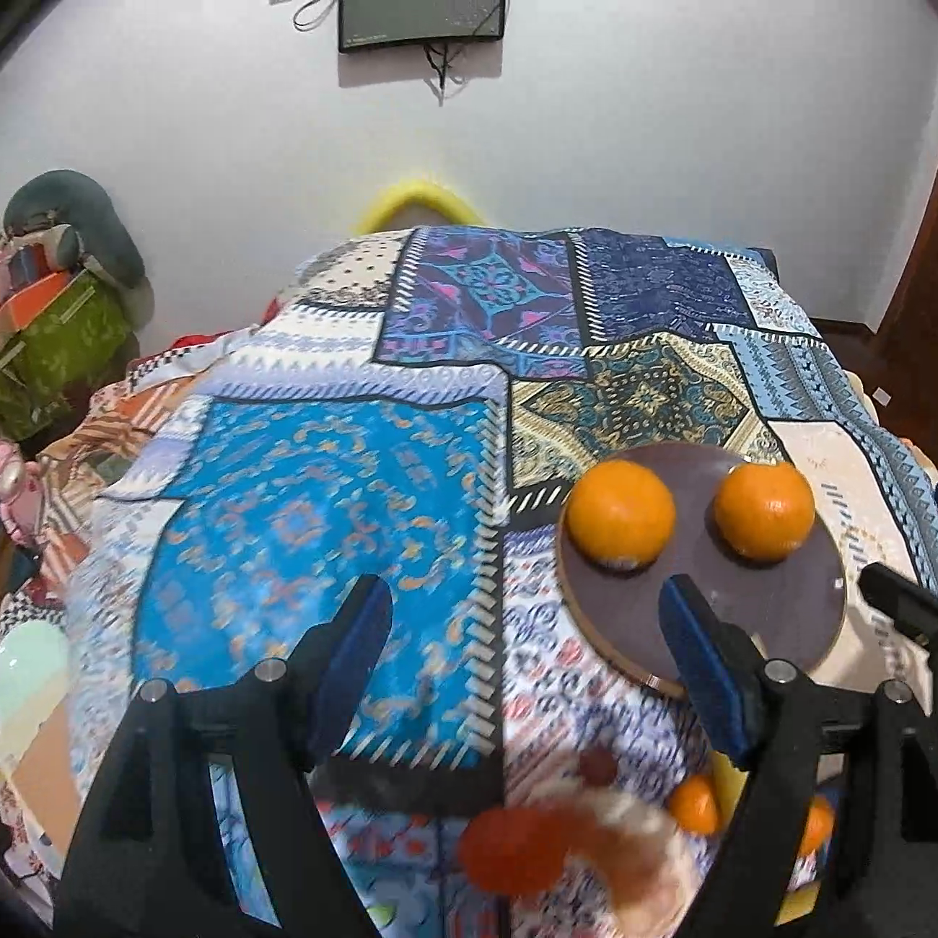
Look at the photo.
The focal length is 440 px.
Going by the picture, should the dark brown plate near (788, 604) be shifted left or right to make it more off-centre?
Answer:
Right
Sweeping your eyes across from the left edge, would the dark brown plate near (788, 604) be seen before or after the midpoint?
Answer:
After
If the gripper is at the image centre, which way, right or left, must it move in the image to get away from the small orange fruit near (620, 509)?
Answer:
Left
